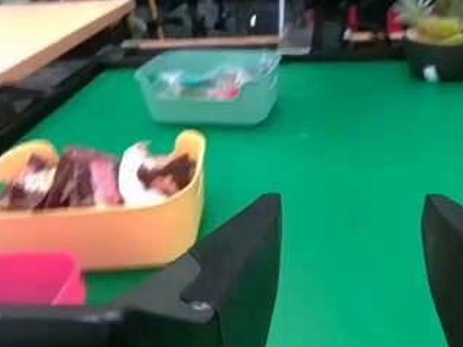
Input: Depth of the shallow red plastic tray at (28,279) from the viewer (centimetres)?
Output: roughly 24 cm
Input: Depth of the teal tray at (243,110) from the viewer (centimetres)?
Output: roughly 51 cm
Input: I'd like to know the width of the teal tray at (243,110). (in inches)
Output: roughly 6 in
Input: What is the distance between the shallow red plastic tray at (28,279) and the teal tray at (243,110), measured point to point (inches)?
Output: roughly 12 in
